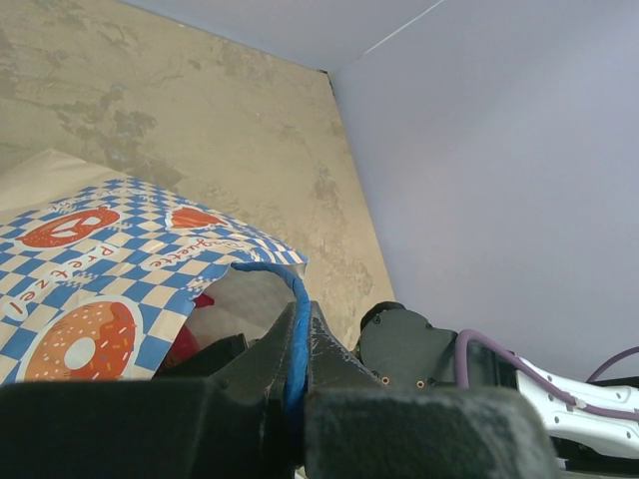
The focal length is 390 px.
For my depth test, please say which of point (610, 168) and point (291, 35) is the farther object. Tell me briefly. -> That would be point (291, 35).
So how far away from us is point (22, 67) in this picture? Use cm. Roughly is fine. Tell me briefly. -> About 44 cm.
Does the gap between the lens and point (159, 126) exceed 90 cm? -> no
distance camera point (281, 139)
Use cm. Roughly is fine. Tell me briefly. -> Its depth is about 76 cm.
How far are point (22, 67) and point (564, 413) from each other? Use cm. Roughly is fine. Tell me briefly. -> Around 66 cm.
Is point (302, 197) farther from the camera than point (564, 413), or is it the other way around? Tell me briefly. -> It's point (302, 197).
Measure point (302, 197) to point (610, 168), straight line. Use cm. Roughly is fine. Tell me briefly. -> Estimated: 56 cm.
